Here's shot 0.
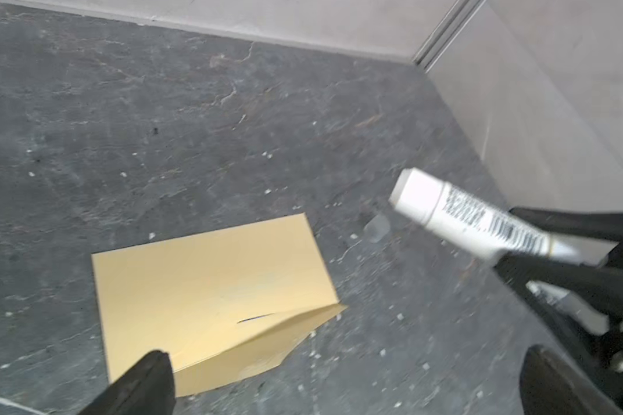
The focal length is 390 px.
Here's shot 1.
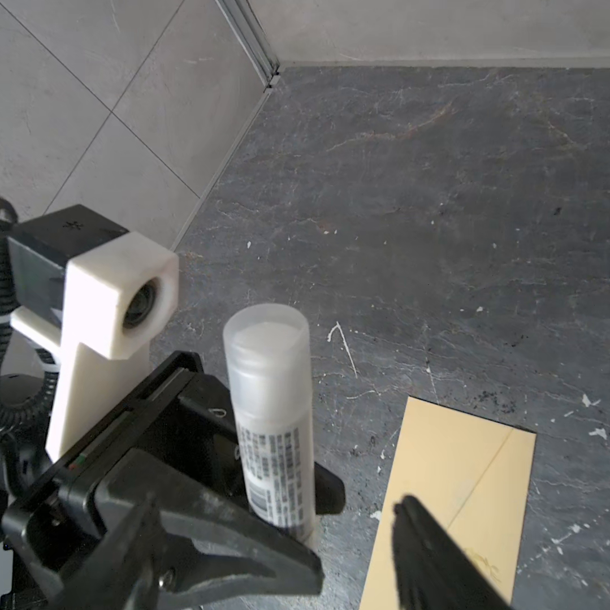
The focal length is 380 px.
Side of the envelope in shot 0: left.
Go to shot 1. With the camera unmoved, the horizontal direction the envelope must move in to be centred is left.
